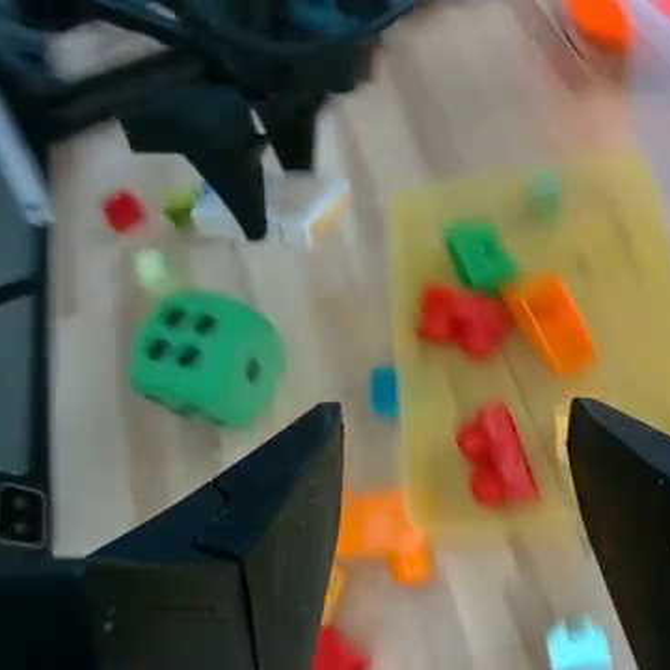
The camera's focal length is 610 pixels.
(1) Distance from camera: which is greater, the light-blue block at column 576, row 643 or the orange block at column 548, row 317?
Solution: orange block
